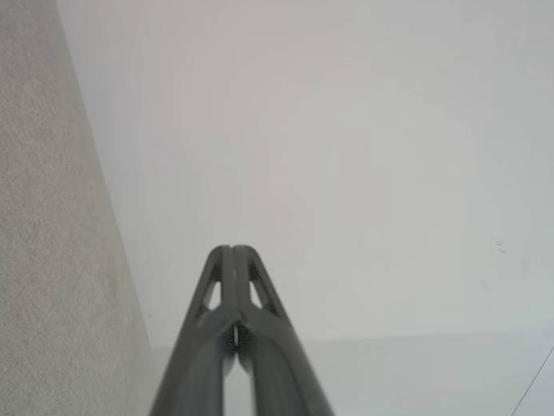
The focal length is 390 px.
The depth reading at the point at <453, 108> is 0.56 m.
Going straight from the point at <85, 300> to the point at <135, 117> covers 0.31 m.
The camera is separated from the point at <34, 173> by 0.25 m.
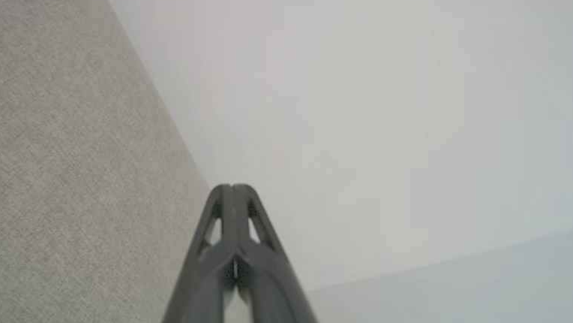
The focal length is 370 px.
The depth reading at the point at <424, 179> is 0.72 m.
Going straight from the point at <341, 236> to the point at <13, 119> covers 0.69 m.
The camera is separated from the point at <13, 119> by 0.19 m.
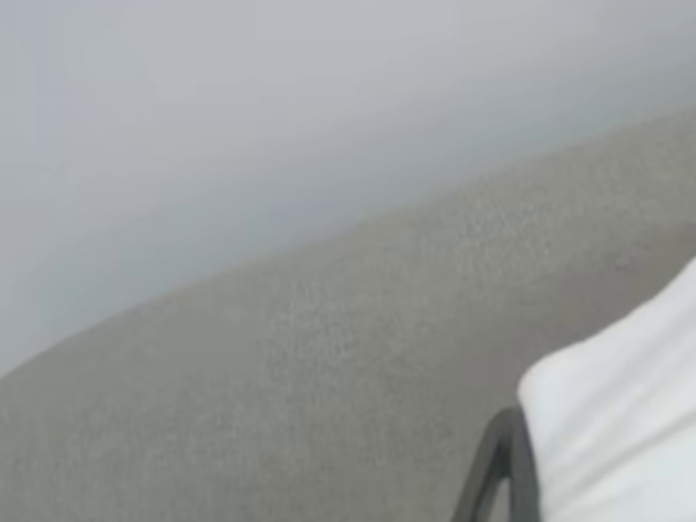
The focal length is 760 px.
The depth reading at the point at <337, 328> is 0.40 m.
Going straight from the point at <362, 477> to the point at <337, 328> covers 0.08 m.
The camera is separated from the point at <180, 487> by 0.39 m.
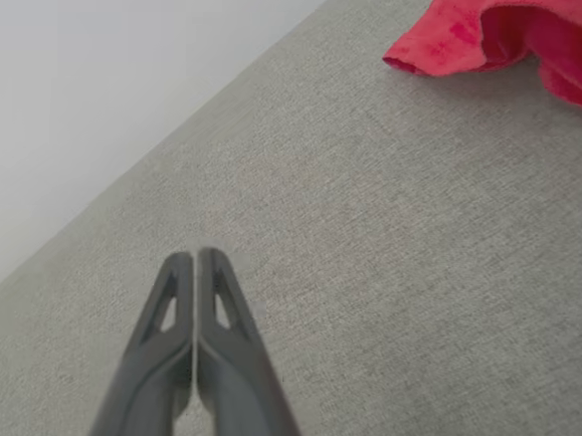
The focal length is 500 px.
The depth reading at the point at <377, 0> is 0.36 m.
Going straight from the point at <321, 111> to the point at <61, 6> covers 0.38 m.
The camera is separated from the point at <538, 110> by 0.22 m.
